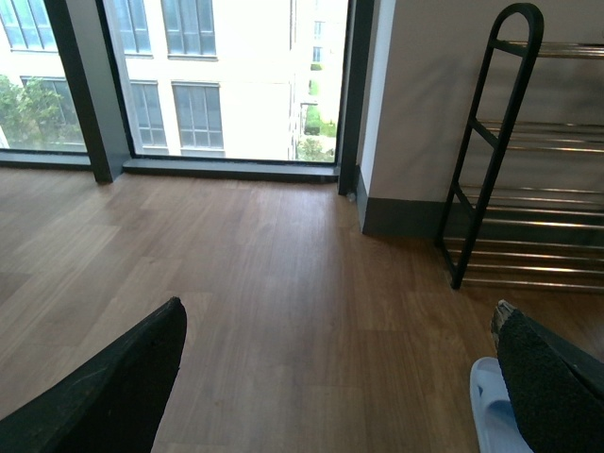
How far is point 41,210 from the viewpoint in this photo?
1.16 metres

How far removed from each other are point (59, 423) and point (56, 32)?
146.4cm

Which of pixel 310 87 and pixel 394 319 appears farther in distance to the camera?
pixel 310 87

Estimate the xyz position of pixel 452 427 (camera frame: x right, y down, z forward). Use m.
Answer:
(0.236, 0.306, 0.585)

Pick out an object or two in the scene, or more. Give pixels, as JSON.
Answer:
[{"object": "large dark-framed window", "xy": [226, 75]}]

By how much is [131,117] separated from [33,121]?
0.44 meters

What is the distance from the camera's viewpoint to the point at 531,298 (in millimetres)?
841

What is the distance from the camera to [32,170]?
4.679 ft

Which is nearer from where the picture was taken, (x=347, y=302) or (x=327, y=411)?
(x=327, y=411)

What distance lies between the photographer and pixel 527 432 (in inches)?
3.40

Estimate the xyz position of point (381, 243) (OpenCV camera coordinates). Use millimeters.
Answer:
(215, 30, 1016)

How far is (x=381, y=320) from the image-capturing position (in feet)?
2.53

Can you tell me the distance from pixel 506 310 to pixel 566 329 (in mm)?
845

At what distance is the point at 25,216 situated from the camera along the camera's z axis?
1.12m

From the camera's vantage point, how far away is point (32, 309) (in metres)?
0.79

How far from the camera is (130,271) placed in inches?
35.40

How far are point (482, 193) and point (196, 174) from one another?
1020 mm
